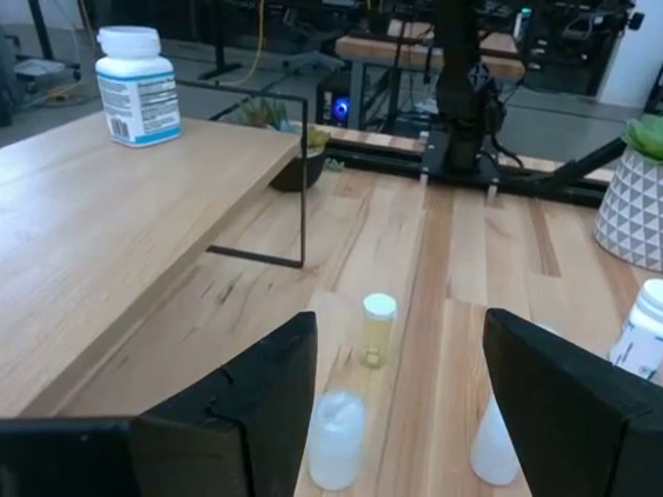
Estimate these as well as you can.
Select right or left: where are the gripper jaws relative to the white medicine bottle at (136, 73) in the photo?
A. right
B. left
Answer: A
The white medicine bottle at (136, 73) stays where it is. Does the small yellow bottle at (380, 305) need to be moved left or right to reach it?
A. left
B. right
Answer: A
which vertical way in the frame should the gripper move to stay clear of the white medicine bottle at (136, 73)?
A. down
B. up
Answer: A
